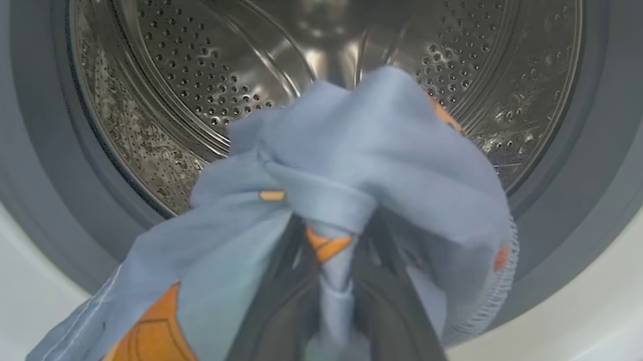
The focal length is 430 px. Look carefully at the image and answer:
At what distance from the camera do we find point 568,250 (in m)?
0.22

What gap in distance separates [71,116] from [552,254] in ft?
0.83

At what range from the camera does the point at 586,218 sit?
0.707 ft

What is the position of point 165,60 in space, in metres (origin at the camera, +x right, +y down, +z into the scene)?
(-0.164, -0.127, 0.446)

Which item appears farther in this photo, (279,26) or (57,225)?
(279,26)

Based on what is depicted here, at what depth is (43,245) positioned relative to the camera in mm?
199

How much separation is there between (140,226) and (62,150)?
0.229ft

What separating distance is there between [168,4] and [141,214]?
256 millimetres

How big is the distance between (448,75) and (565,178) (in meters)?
0.27

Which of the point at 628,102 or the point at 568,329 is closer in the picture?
the point at 628,102

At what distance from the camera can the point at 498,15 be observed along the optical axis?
42.3cm

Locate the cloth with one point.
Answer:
[365,162]

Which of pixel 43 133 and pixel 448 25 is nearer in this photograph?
pixel 43 133

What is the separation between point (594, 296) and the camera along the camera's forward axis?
0.805ft

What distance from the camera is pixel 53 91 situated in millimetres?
183

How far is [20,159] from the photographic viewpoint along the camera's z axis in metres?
0.17

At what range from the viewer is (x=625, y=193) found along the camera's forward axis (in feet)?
0.67

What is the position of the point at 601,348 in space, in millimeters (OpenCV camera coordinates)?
(172, 104, 260)
